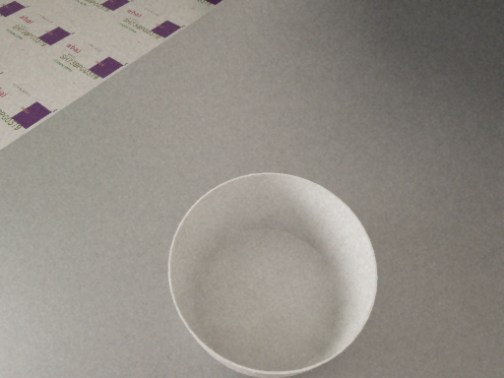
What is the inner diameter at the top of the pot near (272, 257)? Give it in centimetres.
12.7 centimeters
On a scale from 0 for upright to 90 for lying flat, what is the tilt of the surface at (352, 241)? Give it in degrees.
1°
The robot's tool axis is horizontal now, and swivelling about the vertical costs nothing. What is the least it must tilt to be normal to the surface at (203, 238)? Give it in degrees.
4°
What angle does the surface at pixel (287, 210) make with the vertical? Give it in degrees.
3°
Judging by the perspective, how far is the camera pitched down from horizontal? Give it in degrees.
57°
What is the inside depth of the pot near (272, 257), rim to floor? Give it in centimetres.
8.1 centimeters
